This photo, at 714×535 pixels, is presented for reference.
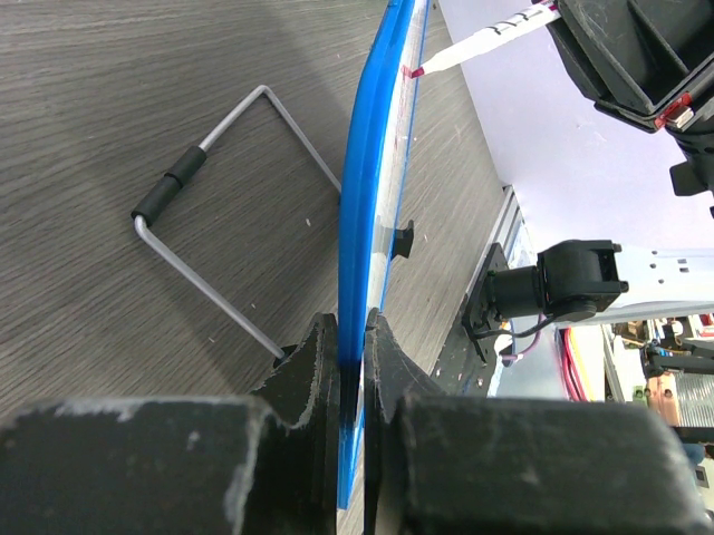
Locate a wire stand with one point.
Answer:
(170, 185)

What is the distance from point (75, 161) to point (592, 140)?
730 mm

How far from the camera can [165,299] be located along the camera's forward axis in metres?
0.205

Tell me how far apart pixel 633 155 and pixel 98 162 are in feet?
2.450

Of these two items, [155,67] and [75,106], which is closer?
[75,106]

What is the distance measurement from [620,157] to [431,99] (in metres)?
0.353

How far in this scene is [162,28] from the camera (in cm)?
23.1

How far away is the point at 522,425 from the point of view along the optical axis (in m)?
0.033

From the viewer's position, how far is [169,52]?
232mm

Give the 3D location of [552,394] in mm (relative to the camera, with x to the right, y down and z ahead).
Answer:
(350, 223, 783)

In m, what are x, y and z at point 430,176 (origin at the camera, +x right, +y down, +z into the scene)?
(0.084, -0.108, 0.509)

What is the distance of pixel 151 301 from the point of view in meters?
0.199

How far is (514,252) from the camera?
28.84 inches

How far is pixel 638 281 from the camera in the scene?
18.55 inches

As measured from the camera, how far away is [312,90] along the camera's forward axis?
1.106ft

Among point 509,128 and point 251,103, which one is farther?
point 509,128

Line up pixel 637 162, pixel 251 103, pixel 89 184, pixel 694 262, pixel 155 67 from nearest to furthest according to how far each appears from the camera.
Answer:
1. pixel 89 184
2. pixel 155 67
3. pixel 251 103
4. pixel 694 262
5. pixel 637 162

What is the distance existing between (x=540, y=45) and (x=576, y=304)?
42.0cm
